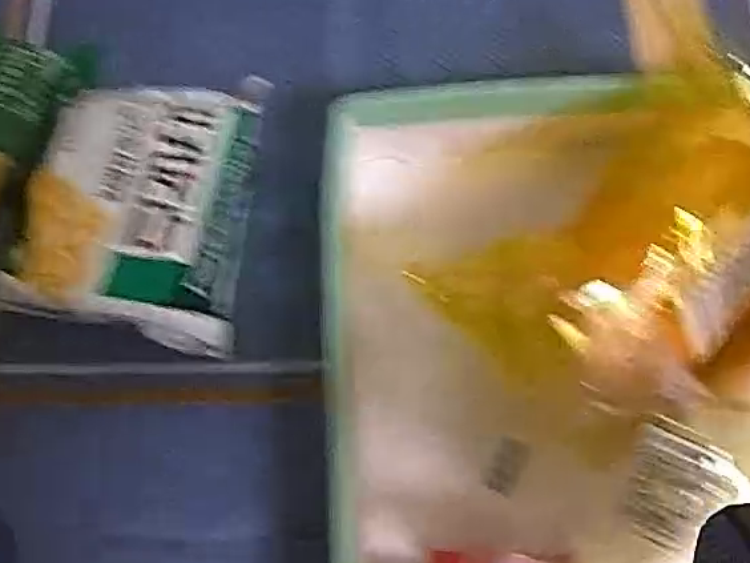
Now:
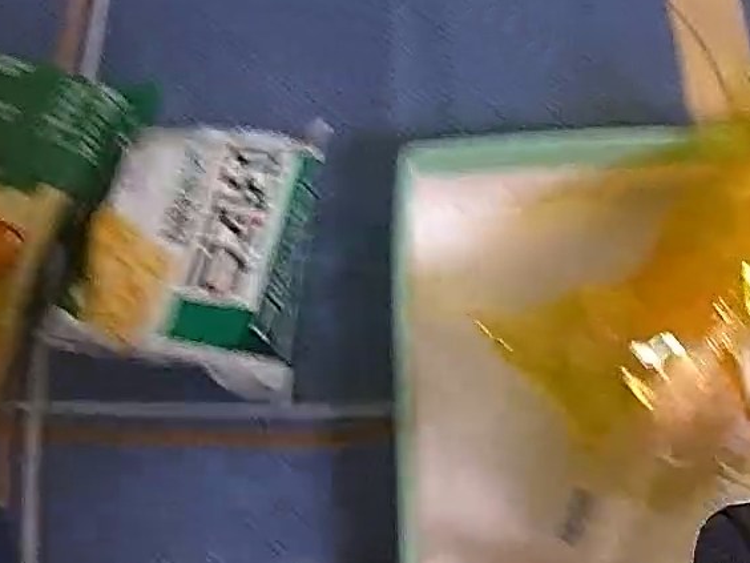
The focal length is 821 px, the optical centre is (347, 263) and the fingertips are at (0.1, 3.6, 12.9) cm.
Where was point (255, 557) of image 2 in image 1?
[195, 515]
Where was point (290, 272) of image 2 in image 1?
[227, 227]
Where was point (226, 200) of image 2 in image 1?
[162, 157]
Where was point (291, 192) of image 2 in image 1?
[228, 148]
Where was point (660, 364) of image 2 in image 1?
[594, 310]
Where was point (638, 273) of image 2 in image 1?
[579, 222]
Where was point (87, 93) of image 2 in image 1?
[29, 58]
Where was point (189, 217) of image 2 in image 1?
[125, 175]
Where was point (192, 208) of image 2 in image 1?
[128, 165]
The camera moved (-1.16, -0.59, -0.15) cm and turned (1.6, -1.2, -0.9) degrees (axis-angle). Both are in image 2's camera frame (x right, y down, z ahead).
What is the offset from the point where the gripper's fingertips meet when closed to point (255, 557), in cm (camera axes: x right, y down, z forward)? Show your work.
In image 1: (195, 515)
Lens distortion: large, but it mostly cancels out here
With the camera's turn undone = (195, 515) rotated by (-1.6, 1.2, 0.9) degrees = (207, 537)
Shift in x = 207 - 255 = -48 px
Pixels from centre = 207 - 347 = -140 px
Depth = (focal length * move right - pixels from centre * move ahead) / shift = (821 * (-1.16) - (-140) * (-0.15)) / (-48) = (-952.36 - 21) / (-48) = -973.36 / (-48) = 20.3 cm
Right of the camera ≈ -2.4 cm
Down from the camera ≈ 7.6 cm
Offset = (right, down, depth) - fingertips = (-2.4, 7.6, 20.3) - (0.1, 3.6, 12.9) = (-2.5, 4.0, 7.4) cm
Between the fingers? no
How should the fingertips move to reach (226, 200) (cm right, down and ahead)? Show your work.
In image 1: (162, 157)
Lens distortion: too large to triangulate
Estimated depth ≈ 20.4 cm
Right of the camera = (x - centre x) * depth / focal length = (226 - 347) * 20.4 / 821 = -3.0 cm
Down from the camera = (y - centre y) * depth / focal length = (200 - 263) * 20.4 / 821 = -1.6 cm
Offset = (right, down, depth) - fingertips = (-3.0, -1.6, 20.4) - (0.1, 3.6, 12.9) = (-3.1, -5.2, 7.5) cm
Between the fingers? no
